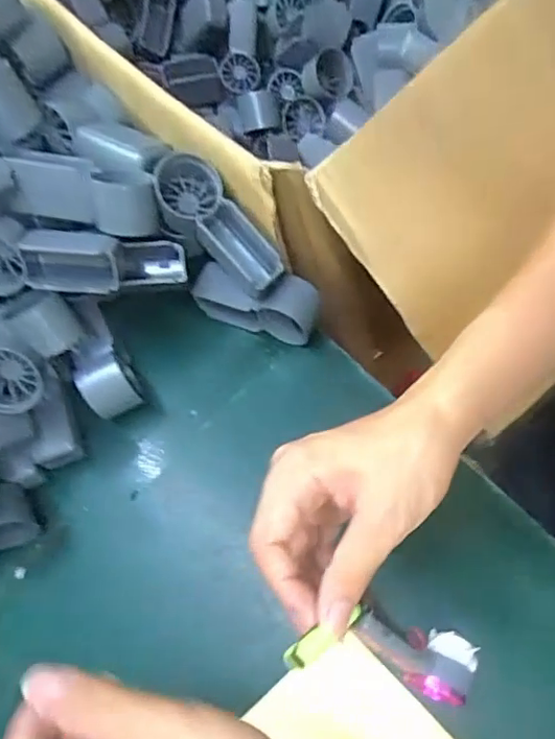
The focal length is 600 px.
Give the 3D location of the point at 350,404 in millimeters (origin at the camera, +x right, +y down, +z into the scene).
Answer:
(55, 32, 436)

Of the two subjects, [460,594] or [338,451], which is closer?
[338,451]

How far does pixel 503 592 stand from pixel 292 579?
0.161 m

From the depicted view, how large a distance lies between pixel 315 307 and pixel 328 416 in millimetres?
76

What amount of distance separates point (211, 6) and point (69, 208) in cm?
39.4

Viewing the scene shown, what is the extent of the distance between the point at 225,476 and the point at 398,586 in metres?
0.149

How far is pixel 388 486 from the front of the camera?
0.281 metres

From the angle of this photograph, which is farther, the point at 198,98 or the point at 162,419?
the point at 198,98

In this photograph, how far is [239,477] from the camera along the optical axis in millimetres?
432

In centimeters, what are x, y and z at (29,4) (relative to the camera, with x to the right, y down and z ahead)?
(-15.5, -22.4, 49.7)

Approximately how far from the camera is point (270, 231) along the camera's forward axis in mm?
416

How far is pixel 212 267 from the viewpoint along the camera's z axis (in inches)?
17.93

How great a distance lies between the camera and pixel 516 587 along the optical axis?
34.5cm

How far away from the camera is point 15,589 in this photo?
414 mm

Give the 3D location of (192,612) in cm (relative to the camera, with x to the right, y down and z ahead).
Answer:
(-5.7, 16.9, 38.9)

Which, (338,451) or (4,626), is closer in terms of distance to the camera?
(338,451)

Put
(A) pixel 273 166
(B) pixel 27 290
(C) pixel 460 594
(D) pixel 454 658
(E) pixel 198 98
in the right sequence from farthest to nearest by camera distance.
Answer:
(E) pixel 198 98 > (B) pixel 27 290 > (A) pixel 273 166 > (C) pixel 460 594 > (D) pixel 454 658

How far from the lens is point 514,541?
35.9 centimetres

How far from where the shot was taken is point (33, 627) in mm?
399

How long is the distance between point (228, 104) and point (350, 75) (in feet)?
0.466

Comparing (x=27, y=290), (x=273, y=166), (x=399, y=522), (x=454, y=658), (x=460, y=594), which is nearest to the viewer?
(x=399, y=522)

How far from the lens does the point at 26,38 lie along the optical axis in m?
0.510

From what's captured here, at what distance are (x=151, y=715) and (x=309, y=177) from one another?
1.006 feet
